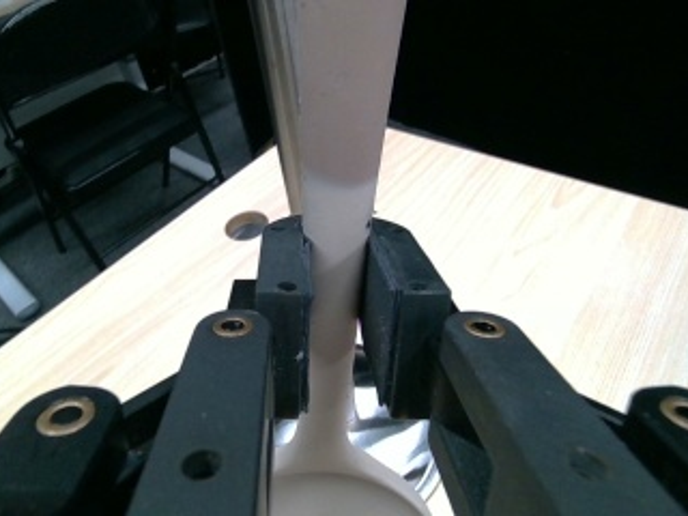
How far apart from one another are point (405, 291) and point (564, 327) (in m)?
0.364

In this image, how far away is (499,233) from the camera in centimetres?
48.0

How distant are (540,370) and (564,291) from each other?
0.393m

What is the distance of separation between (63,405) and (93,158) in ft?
3.846

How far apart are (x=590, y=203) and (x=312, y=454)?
18.88 inches

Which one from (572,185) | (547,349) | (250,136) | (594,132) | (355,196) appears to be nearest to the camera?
(355,196)

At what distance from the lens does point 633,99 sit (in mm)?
835

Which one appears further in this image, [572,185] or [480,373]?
[572,185]

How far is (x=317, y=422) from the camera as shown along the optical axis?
113mm

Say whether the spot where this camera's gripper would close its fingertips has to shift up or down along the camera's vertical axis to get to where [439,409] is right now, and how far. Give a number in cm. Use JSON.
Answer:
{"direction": "down", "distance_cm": 2.4}

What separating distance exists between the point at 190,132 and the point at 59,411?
4.134ft

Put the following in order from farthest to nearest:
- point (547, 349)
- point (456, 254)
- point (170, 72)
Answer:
point (170, 72) > point (456, 254) > point (547, 349)

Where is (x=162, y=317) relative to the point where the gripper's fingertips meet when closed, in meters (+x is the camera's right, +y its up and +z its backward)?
(-0.174, -0.055, -0.320)

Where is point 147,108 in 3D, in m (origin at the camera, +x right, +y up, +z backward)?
(-0.521, 0.395, -1.190)

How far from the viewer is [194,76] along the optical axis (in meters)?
2.329

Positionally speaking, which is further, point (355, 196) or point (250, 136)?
point (250, 136)

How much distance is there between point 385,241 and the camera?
0.098 metres

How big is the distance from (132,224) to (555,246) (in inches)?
54.65

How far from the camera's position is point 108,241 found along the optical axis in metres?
1.457

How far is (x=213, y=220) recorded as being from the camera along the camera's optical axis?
0.529 m

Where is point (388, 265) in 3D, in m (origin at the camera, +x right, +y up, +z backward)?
(0.008, -0.001, -0.089)

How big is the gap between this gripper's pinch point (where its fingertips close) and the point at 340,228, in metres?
0.020

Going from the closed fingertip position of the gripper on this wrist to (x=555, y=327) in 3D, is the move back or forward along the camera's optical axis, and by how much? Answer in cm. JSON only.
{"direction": "forward", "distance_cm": 28.7}

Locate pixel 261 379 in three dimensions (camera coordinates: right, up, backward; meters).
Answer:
(-0.011, -0.016, -0.062)

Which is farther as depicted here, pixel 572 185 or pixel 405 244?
pixel 572 185

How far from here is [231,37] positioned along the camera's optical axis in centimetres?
148.1

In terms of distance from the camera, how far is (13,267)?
4.596 feet
